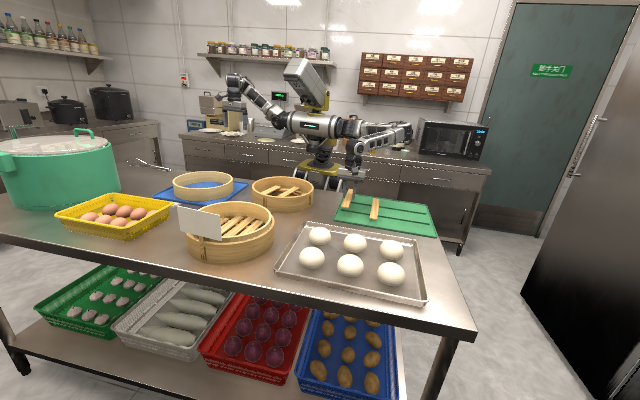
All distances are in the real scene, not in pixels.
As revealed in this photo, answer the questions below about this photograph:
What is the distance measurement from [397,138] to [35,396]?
1.87 m

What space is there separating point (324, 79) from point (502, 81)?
159.2 cm

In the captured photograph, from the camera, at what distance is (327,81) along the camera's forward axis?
8.600 feet

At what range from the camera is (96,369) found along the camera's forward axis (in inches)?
40.82

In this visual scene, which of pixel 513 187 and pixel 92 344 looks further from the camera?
pixel 513 187

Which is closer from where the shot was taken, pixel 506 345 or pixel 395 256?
pixel 395 256

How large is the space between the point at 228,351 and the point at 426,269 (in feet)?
2.86

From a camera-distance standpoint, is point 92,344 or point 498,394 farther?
point 498,394

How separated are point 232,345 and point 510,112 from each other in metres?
2.83

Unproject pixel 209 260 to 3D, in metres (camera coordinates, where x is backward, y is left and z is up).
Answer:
(-0.734, 0.306, -0.168)

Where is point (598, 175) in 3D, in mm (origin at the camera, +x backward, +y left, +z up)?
(-1374, -1444, 127)

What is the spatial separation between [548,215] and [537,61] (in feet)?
4.80

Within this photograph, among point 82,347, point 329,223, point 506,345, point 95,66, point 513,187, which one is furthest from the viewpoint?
point 95,66

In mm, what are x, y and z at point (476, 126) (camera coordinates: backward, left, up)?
(-2115, -1249, 587)

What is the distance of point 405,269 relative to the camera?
0.78 m

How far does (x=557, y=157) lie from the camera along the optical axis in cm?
245.6

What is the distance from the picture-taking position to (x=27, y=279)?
1.72 meters

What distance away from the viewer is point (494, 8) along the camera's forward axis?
7.107 feet

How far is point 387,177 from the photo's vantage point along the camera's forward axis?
2188 mm

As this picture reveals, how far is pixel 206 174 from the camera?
1.30m

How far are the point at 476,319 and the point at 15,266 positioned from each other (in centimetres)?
310.0

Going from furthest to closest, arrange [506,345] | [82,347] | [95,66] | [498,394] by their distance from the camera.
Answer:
[95,66] → [506,345] → [498,394] → [82,347]

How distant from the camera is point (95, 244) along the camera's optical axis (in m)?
0.79
